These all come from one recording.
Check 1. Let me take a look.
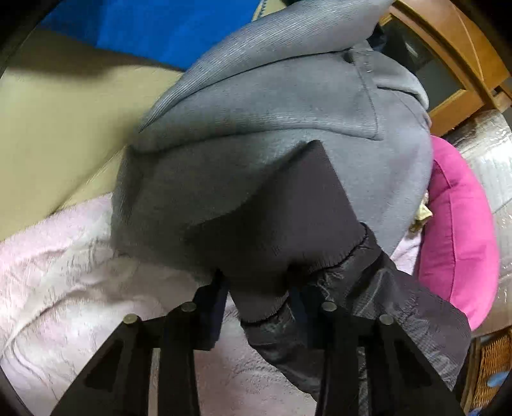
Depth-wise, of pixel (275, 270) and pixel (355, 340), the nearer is pixel (355, 340).
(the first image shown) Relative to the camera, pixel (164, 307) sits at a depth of 10.8 cm.
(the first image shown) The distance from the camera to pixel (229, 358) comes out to 11.2 cm.
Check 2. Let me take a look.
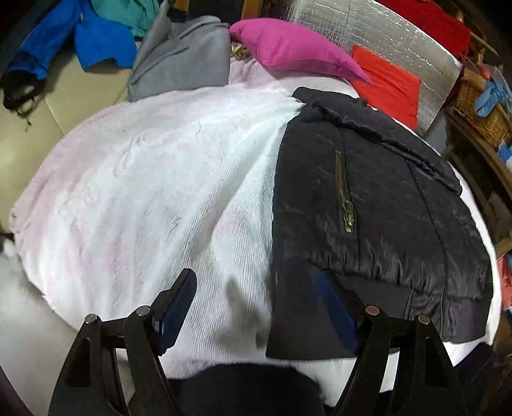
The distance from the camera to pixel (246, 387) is 10.3 cm.
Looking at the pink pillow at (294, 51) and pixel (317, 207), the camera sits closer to pixel (317, 207).
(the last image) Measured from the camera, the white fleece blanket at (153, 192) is 20.3 cm away.
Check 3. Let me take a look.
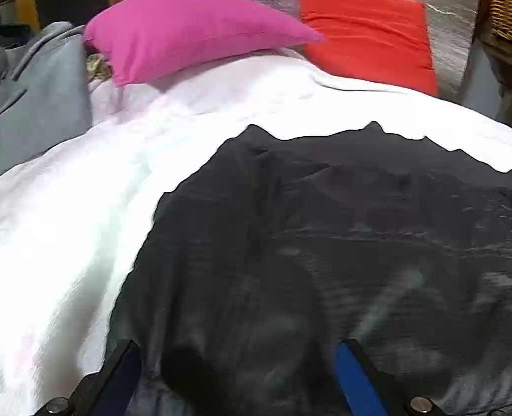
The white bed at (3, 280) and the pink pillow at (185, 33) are 35.4 cm apart.
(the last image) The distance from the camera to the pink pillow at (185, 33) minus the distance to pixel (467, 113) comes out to -13.8 cm.
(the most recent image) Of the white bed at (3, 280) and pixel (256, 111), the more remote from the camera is pixel (256, 111).
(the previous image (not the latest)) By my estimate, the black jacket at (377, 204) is 20.3 cm from the camera.
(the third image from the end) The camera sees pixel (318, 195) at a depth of 10.6 cm.
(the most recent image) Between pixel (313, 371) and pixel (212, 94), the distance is 40.5 cm.
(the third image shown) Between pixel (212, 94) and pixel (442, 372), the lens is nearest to pixel (442, 372).
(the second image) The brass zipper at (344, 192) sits 20.5 cm from the camera.
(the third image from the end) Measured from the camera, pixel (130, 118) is 10.1 cm away.
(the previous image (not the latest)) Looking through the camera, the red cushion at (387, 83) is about 60.9 cm away.
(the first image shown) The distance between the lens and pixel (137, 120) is 10.5 cm.
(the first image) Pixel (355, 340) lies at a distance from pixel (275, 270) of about 6.0 cm.
